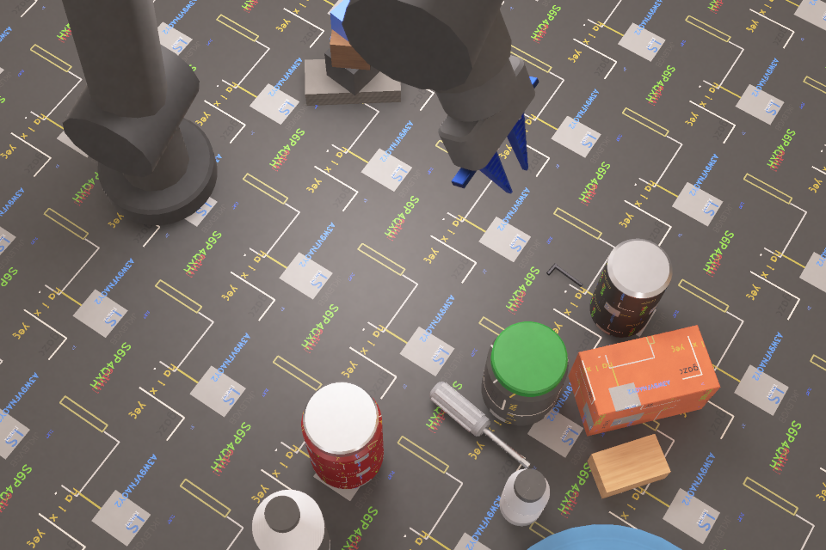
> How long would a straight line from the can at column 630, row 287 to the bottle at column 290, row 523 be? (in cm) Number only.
41.1
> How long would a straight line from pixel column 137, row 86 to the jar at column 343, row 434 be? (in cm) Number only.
38.2
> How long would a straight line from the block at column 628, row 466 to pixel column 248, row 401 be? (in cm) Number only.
40.3
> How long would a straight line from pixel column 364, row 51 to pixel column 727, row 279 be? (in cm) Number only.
60.5
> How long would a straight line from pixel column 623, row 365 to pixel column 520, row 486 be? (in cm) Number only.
16.9
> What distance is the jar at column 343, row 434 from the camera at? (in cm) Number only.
103.1
